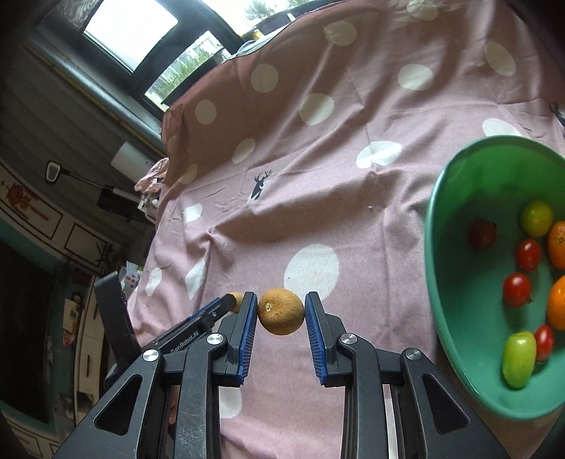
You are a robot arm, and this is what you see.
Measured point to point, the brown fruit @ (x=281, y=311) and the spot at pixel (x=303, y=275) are 122 millimetres apart.
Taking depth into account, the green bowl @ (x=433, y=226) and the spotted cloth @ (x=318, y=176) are 190 millimetres apart.
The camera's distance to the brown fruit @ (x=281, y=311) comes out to 117 millimetres.
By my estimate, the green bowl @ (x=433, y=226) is 106 millimetres from the camera.
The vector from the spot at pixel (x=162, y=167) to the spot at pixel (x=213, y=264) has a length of 568 millimetres.
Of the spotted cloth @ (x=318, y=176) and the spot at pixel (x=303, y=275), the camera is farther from the spotted cloth @ (x=318, y=176).
